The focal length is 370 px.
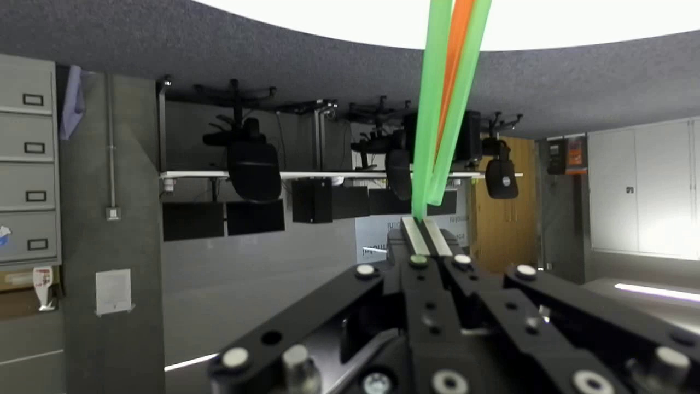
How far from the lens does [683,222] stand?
5.24 metres

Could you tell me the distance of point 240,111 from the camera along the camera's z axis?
123.58 inches

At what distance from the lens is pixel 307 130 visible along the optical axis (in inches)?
150.36

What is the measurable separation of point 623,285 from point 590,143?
2.26 m

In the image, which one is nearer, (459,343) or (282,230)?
(459,343)

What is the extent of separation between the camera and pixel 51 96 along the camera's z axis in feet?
8.06

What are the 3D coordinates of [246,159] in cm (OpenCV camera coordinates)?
(-74.3, -28.2, 285.7)

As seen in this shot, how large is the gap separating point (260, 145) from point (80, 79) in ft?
4.23

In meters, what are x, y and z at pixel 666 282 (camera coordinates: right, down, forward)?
(4.707, 1.259, 5.480)

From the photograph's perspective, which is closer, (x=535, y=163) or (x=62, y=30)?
(x=62, y=30)

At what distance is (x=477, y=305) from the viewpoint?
0.10 meters

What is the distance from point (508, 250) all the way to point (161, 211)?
4.97 metres

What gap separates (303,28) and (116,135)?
9.303 ft

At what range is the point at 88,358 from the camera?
2.75m

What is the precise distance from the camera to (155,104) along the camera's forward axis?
9.654 feet

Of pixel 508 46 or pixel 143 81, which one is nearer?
pixel 508 46

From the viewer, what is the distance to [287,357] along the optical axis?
0.282 feet

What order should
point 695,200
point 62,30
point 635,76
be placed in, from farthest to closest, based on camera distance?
point 695,200 > point 635,76 > point 62,30

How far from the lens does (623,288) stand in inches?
220.11

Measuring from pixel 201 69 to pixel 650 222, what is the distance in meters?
6.39

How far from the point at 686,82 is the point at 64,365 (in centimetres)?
567.6

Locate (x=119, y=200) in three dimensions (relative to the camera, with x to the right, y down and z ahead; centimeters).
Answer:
(-169.6, 3.0, 282.5)

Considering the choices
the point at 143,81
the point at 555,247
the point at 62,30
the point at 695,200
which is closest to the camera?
the point at 62,30
